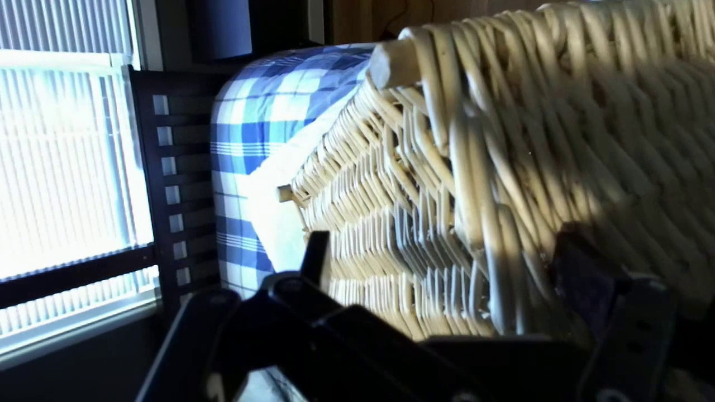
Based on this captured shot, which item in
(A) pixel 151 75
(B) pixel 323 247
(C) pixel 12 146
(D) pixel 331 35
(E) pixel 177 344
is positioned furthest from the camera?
(D) pixel 331 35

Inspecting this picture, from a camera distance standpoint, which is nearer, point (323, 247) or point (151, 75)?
point (323, 247)

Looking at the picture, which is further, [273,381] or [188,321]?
[273,381]

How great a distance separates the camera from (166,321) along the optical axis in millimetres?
1480

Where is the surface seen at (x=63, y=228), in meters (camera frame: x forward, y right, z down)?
(1.249, -0.905, 0.079)

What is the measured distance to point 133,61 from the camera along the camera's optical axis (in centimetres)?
132.9

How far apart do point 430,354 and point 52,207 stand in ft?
4.840

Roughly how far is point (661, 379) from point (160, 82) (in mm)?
1548

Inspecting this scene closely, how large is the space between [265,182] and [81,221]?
0.660 meters

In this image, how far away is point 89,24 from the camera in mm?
1229

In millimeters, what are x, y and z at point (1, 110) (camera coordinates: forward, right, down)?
(1116, -977, -252)

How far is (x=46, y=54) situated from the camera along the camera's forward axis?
116.0 cm

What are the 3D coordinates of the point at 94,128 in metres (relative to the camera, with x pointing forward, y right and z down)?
(1.289, -0.837, -0.235)

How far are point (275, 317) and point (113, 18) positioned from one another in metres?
1.509

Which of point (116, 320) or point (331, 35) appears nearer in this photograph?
point (116, 320)

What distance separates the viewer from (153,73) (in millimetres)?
1354

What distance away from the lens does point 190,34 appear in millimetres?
1455

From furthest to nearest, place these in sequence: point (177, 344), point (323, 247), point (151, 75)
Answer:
point (151, 75)
point (323, 247)
point (177, 344)

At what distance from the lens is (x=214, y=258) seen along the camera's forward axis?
159.1 cm

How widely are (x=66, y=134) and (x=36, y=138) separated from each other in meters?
0.077

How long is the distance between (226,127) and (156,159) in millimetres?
267

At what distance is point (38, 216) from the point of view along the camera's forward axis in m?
1.197

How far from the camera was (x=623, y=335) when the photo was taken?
88mm
